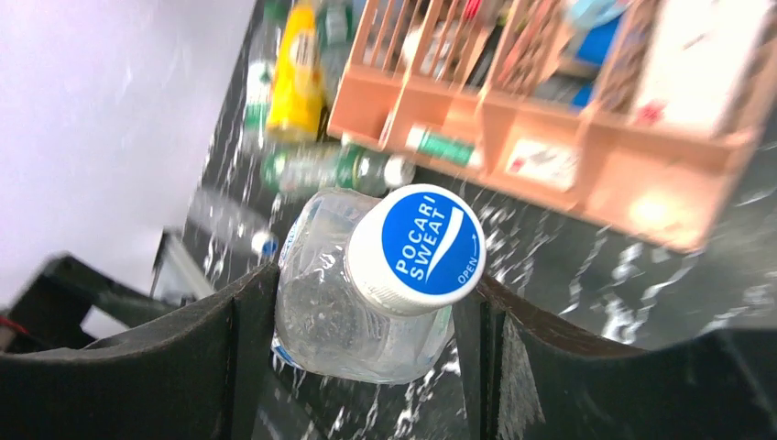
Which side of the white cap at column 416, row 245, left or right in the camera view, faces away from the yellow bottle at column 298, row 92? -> Right.
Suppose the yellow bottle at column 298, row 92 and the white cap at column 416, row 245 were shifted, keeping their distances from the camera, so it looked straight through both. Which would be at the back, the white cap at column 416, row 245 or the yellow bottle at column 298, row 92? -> The yellow bottle.
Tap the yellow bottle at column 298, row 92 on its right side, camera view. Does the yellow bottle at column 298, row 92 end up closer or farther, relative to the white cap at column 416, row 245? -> Farther.
